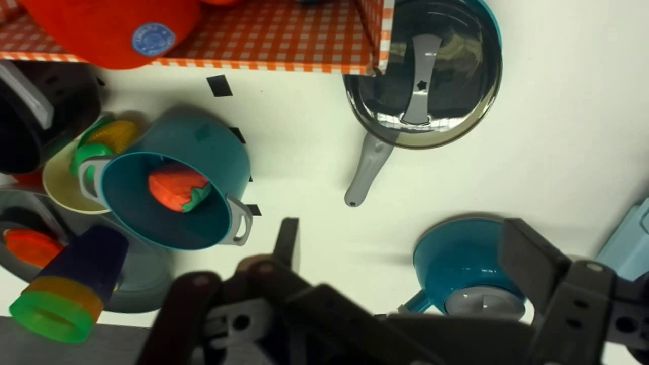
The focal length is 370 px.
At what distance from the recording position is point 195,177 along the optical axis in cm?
35.9

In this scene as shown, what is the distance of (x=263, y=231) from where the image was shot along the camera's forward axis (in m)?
0.45

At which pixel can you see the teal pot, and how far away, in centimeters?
(213, 142), 32.6 centimeters

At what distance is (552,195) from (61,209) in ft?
1.77

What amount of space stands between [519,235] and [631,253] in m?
0.31

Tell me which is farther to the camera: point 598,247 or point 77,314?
point 598,247

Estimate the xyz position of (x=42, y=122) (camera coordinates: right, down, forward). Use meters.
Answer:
(-0.208, -0.045, 0.273)

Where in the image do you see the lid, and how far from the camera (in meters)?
(452,90), 0.283 meters

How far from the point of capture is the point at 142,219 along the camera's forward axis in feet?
1.16

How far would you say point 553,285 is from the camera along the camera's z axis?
12.2cm

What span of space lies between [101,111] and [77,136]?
0.137ft

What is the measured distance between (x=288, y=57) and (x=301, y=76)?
0.11 m

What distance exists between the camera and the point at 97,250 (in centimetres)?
42.2

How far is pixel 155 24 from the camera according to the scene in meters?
0.18

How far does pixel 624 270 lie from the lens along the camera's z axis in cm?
36.6

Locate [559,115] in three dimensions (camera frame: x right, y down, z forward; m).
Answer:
(0.196, -0.058, 0.312)

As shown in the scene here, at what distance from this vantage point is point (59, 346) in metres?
1.02

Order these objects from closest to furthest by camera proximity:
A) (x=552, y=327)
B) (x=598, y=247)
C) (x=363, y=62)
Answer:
1. (x=552, y=327)
2. (x=363, y=62)
3. (x=598, y=247)
